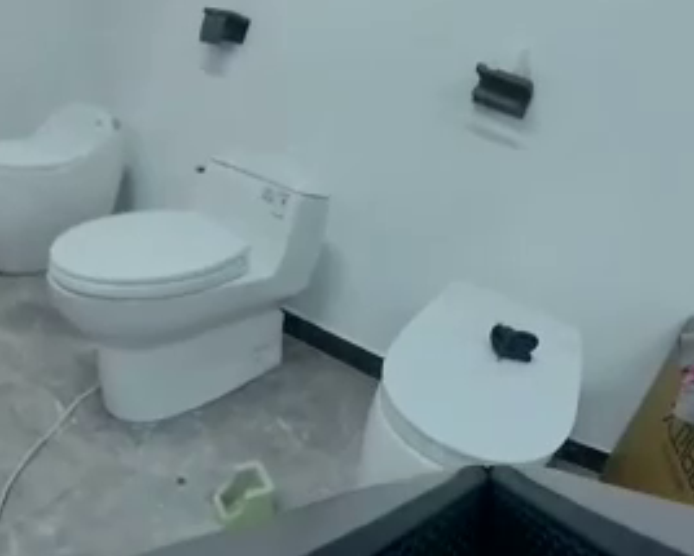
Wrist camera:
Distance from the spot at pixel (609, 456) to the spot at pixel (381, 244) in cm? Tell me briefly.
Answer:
About 108.9 centimetres.
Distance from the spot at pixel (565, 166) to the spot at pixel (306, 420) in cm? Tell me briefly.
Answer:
About 106.9 centimetres.
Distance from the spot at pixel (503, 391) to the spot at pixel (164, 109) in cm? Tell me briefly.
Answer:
About 182.1 centimetres.
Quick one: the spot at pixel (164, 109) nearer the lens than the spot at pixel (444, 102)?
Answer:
Nope.
